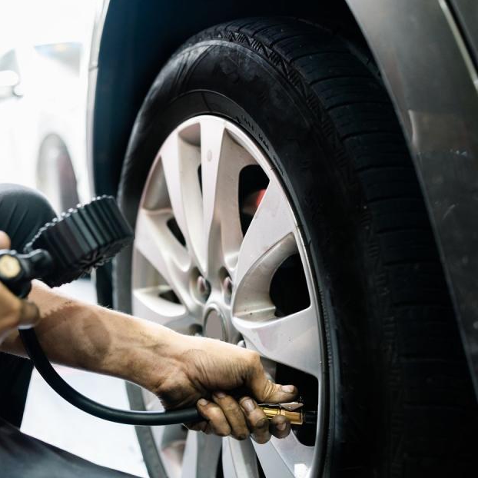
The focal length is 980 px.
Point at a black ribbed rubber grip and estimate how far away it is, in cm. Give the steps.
Position in the image: (82, 239)
Endpoints: (40, 278), (121, 214)
Span in pixels = √((121 - 40)² + (278 - 214)²) = 103 px
Physical span ≈ 8.8 cm
Distance = focal length × physical span / span in pixels = 980 × 8.8 / 103 = 83.7 cm
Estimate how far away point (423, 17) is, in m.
0.819
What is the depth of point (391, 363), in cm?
87.1
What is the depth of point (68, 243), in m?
0.822
